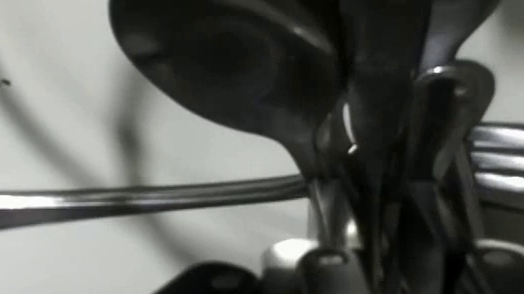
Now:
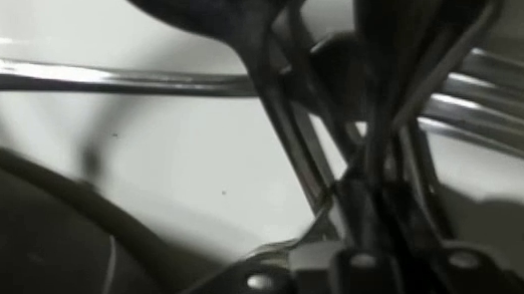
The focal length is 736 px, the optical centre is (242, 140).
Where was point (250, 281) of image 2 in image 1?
on the gripper
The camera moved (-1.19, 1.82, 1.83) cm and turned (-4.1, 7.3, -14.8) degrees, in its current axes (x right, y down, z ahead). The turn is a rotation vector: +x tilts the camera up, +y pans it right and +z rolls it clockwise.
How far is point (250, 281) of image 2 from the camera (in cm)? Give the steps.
In image 1: it moves with the camera, so can't triangulate
Depth by eye ≈ 11.9 cm
